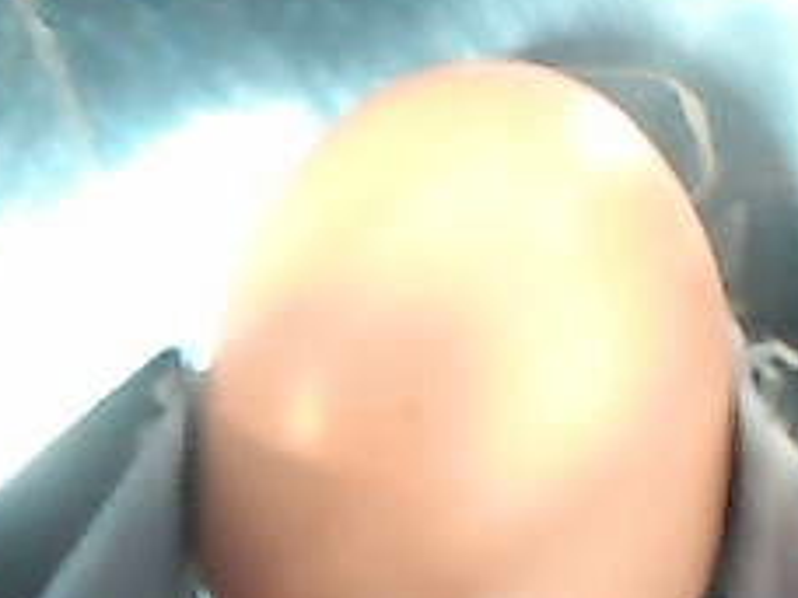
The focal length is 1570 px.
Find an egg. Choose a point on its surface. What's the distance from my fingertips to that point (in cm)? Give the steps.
Where the fingertips would meet: pixel (478, 387), depth: about 13.4 cm
Egg: pixel (463, 421), depth: about 10.5 cm
Ahead = object depth - fingertip depth = 10.5 - 13.4 = -2.9 cm
Right of the fingertips: about -0.1 cm
Down from the fingertips: about -0.3 cm
Straight-line distance = sqrt(ahead^2 + right^2 + down^2) = sqrt((-2.9)^2 + (-0.1)^2 + (-0.3)^2) = 2.9 cm
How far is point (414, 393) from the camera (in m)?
0.105
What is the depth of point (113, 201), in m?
0.166
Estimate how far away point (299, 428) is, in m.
0.107
